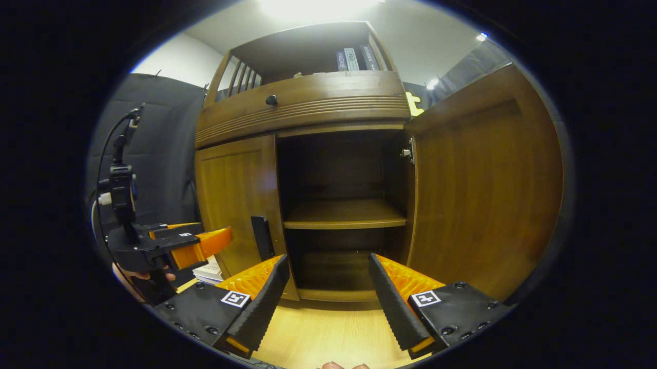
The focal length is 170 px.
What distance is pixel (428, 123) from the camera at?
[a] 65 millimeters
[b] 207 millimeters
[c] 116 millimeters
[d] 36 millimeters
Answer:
[b] 207 millimeters
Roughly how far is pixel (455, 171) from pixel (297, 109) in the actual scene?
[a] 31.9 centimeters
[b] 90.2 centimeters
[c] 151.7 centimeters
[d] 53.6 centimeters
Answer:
[a] 31.9 centimeters
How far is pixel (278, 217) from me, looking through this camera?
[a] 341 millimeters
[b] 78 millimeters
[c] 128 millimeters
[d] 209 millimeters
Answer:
[a] 341 millimeters
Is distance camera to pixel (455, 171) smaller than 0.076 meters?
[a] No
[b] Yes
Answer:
[a] No
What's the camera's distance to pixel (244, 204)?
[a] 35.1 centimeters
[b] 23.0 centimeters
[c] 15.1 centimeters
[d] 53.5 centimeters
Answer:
[a] 35.1 centimeters
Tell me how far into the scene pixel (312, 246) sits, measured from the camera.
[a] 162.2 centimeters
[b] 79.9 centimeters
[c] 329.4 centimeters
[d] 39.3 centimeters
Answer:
[b] 79.9 centimeters
